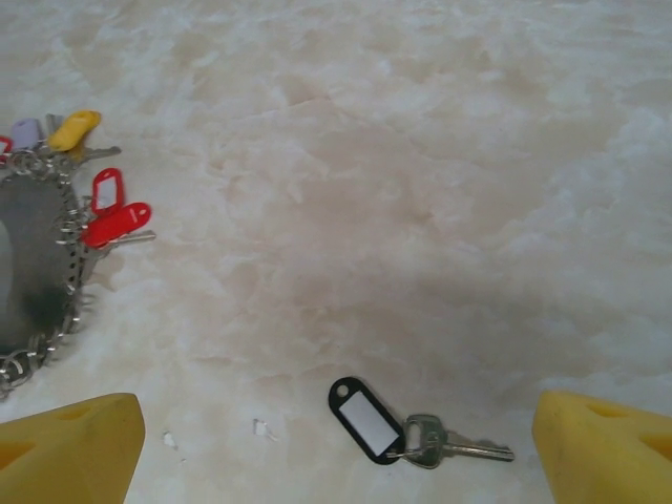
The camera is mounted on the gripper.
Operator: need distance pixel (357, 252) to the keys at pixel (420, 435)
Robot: 10.8 centimeters.
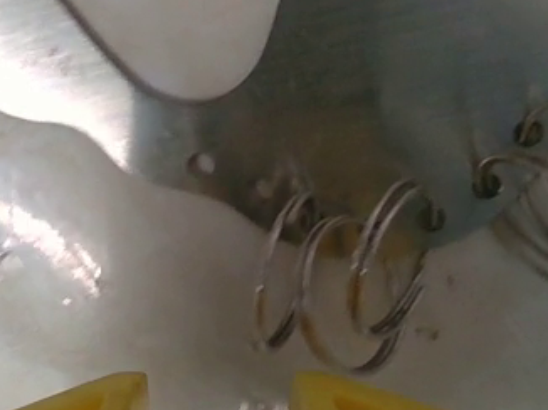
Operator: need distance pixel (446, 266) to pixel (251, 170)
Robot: 3.4 centimeters.
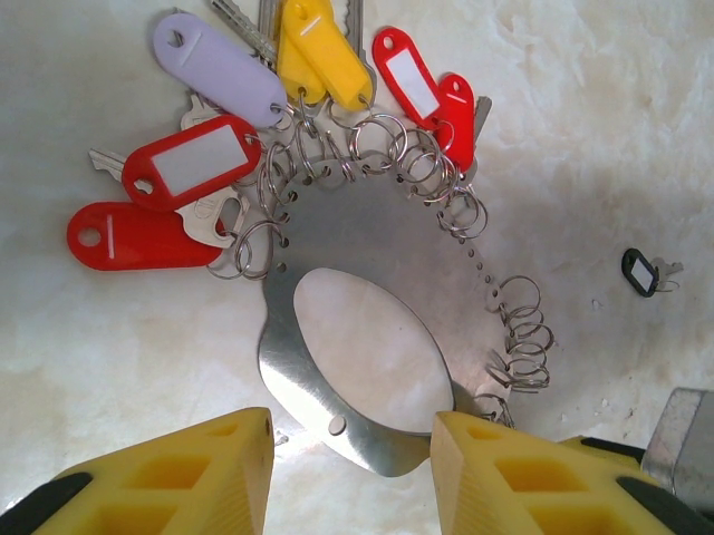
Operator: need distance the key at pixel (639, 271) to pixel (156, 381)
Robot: 32.6 centimeters.
